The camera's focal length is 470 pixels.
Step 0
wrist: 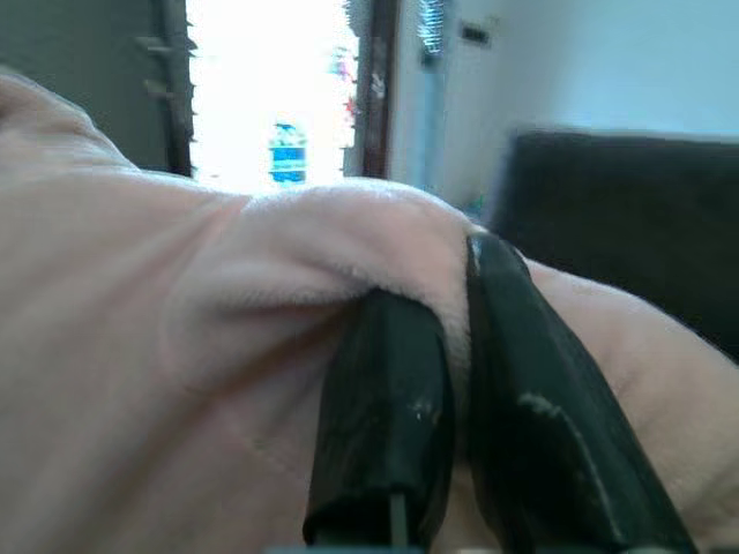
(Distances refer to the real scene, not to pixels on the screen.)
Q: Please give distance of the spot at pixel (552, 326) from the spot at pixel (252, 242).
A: 5.5 cm
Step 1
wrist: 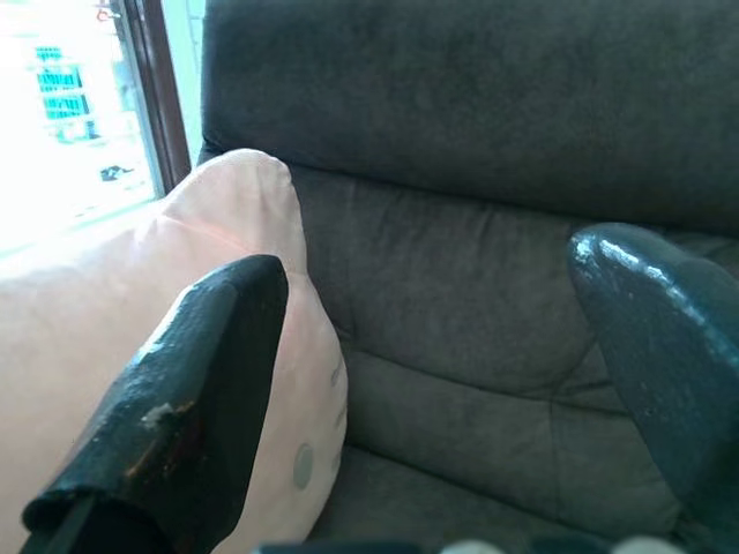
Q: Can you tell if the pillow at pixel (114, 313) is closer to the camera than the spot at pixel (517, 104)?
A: yes
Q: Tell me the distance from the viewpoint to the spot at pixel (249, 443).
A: 7.7 cm
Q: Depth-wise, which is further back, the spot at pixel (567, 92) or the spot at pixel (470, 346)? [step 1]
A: the spot at pixel (470, 346)
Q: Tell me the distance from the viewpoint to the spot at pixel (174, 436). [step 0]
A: 9.2 cm
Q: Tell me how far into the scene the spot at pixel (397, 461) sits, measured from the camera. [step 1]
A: 52.3 cm
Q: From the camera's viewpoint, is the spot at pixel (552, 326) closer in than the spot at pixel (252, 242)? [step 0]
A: yes
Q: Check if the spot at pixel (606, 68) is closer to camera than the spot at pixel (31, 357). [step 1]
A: no
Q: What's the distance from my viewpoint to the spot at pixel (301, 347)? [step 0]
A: 8.3 cm
